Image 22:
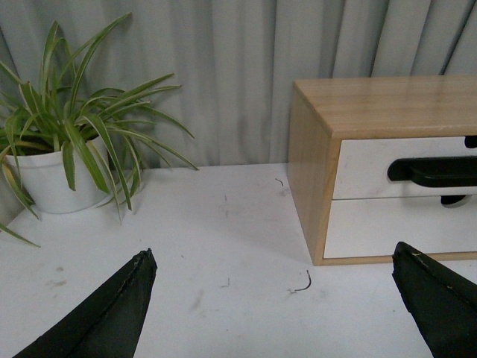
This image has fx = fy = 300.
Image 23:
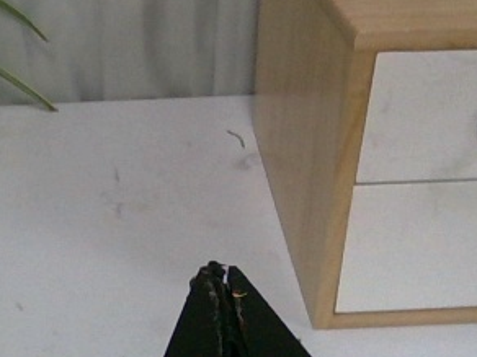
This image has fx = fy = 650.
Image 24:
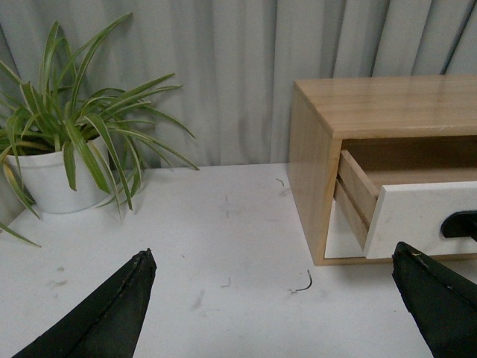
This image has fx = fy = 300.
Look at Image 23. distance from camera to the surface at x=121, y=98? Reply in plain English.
Close to 0.678 meters.
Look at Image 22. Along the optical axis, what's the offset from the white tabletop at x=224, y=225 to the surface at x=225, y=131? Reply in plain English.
Roughly 0.133 meters farther from the camera.
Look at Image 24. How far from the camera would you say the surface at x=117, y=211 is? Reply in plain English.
Looks like 0.557 meters.
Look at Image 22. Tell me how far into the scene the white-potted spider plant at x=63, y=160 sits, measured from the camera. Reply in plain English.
0.407 meters or so.
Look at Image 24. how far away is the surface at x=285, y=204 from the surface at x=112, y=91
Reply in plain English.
~0.411 meters
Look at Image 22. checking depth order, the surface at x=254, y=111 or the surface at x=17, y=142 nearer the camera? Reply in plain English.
The surface at x=17, y=142 is in front.
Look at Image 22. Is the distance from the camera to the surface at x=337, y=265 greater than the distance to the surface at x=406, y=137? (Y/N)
Y.
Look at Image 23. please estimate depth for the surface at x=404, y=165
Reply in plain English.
Around 0.368 meters.
